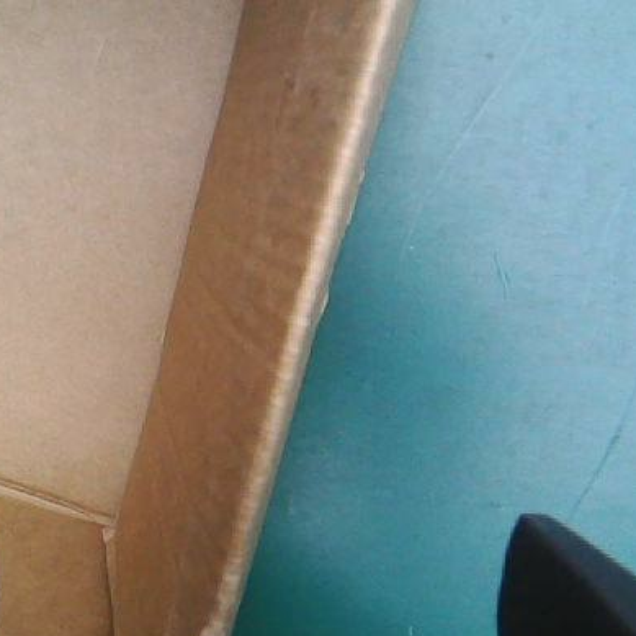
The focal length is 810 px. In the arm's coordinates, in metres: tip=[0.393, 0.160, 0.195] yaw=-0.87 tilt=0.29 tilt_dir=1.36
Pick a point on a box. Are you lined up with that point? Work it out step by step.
Box: at (28, 236)
Going straight down, the gripper lands at: (253, 552)
Gap right in the picture ≈ -0.083 m
Gap up in the picture ≈ 0.049 m
Picture right, in the arm's axes = (cos(yaw), sin(yaw)) = (cos(-0.87), sin(-0.87)) = (0.645, -0.764)
Picture up, in the arm's axes = (-sin(yaw), cos(yaw)) = (0.764, 0.645)
Move = gap right × picture right + gap up × picture up = -0.083 × (0.645, -0.764) + 0.049 × (0.764, 0.645) = (-0.016, 0.095) m
New position = tip + move = (0.393, 0.160) + (-0.016, 0.095) = (0.377, 0.255) m
Distance to move = √((-0.016)² + 0.095²) = 0.096 m
Lined up (within 0.02 m)? 0.096 ≥ 0.02, so no
